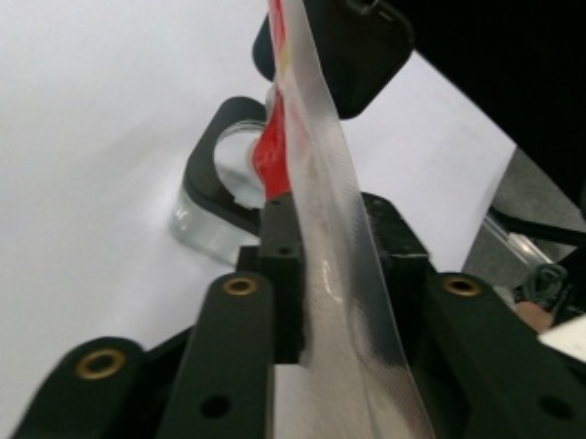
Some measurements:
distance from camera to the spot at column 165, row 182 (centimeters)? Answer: around 28 cm
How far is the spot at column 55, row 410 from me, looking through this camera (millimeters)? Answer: around 52 mm
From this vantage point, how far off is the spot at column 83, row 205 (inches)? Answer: around 10 in
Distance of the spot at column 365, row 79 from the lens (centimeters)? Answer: around 21 cm
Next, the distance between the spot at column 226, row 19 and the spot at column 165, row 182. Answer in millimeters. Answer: around 173 mm
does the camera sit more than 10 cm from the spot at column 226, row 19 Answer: yes
